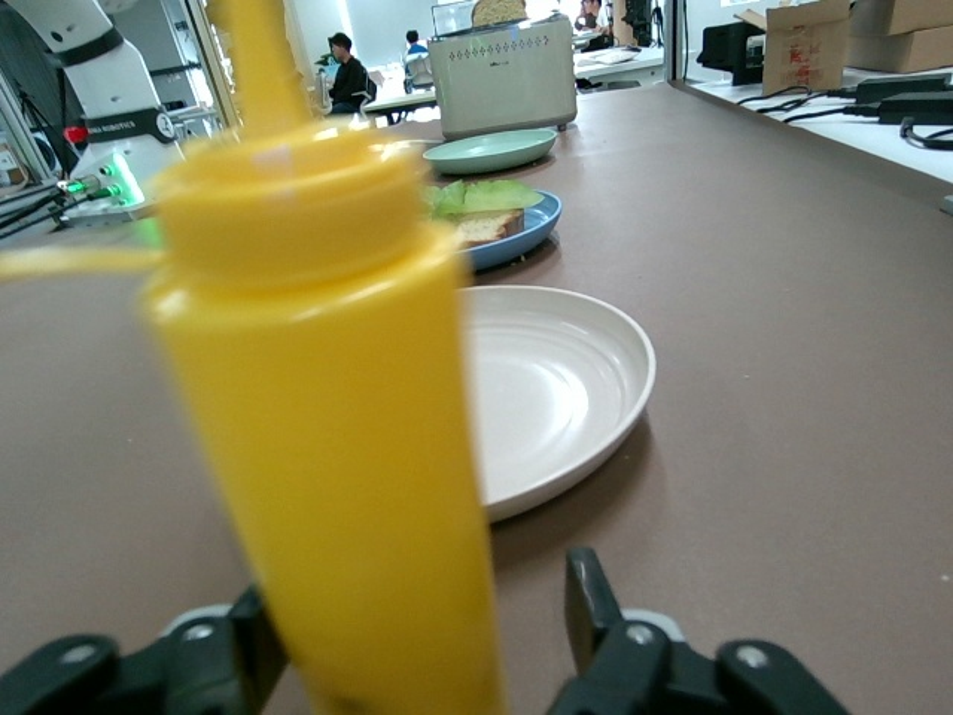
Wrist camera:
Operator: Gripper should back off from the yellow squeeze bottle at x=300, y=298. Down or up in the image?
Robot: down
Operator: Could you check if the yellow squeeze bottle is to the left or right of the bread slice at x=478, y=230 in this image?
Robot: left
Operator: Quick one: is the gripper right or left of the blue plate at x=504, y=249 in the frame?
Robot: left
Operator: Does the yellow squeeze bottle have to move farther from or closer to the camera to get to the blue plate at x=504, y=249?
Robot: farther
